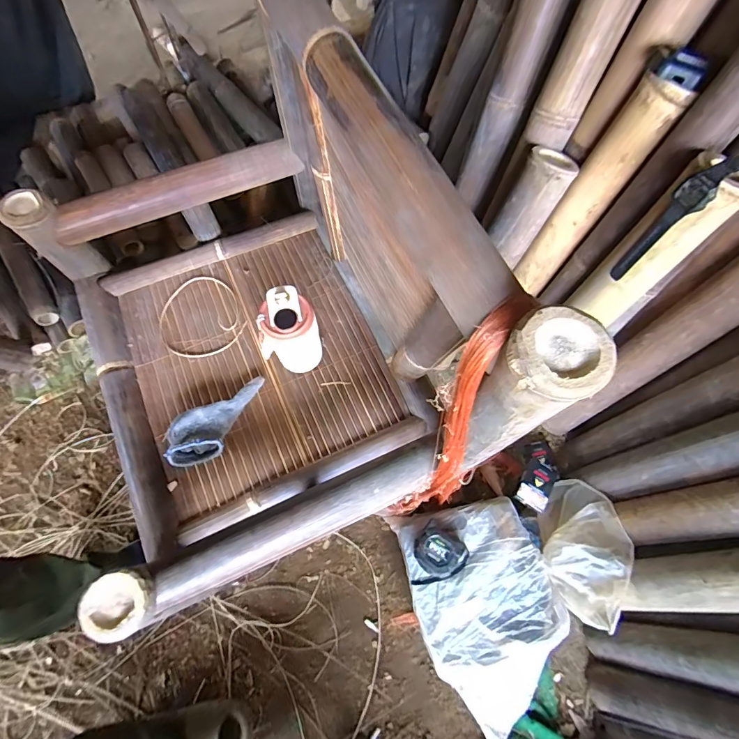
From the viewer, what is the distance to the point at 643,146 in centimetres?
57.6

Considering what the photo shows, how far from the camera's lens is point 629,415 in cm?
78.7

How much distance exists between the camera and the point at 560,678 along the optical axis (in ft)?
2.677

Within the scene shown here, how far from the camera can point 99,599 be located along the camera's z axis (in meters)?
0.436

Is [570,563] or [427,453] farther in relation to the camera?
[570,563]

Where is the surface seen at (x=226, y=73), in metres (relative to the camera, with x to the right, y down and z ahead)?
(-0.442, -0.917, 1.257)

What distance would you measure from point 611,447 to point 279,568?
74.4 centimetres

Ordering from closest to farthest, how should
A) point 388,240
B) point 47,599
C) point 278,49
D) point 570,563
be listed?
point 388,240, point 278,49, point 47,599, point 570,563

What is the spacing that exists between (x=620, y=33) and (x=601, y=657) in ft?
3.500

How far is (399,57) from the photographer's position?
1.170m

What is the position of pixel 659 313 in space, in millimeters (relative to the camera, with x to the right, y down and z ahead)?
(506, -98, 708)

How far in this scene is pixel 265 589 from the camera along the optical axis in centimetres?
86.8

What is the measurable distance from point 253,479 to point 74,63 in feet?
4.758

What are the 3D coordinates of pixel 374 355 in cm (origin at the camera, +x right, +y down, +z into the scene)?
(0.8, -2.5, 70.8)

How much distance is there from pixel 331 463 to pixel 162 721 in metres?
0.605

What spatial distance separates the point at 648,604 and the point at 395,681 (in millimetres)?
500

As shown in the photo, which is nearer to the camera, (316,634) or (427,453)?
(427,453)

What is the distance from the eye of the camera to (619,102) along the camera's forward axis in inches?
23.71

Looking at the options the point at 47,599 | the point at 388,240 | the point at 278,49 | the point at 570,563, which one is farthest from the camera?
the point at 570,563

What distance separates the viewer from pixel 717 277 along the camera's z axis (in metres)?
0.610

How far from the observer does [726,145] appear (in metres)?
0.507

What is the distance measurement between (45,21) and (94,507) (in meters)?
1.347
